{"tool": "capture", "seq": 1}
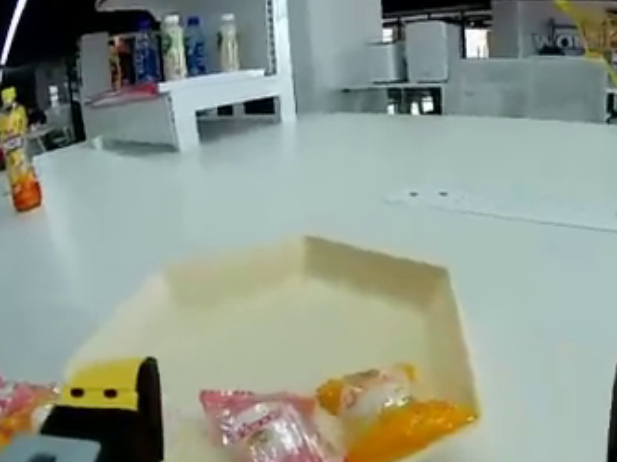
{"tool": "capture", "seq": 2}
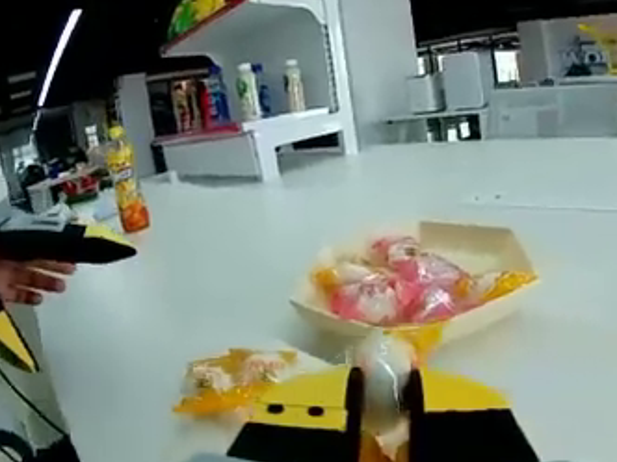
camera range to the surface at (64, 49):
455.9 cm
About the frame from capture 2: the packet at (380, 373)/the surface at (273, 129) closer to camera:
the packet at (380, 373)
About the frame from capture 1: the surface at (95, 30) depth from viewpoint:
553.6 cm
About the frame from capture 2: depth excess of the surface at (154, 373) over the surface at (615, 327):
8.7 cm
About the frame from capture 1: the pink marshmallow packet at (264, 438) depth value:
12.6 cm
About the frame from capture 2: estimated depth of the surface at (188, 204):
96.6 cm
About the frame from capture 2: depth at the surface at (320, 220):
64.1 cm
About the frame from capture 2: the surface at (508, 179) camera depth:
64.7 cm
